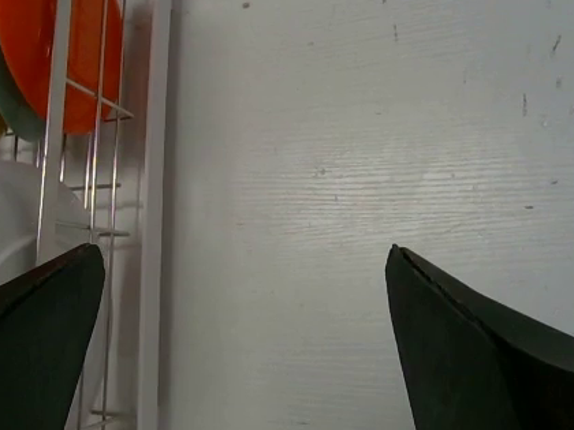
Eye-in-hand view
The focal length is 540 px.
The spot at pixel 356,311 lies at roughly 37.5 centimeters from the camera.
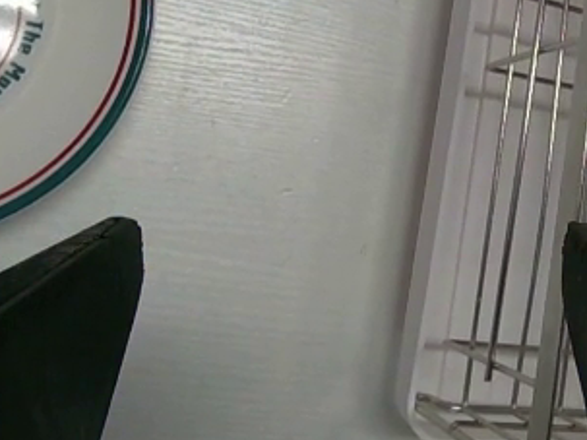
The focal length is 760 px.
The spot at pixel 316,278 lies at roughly 37.3 centimeters from the camera.
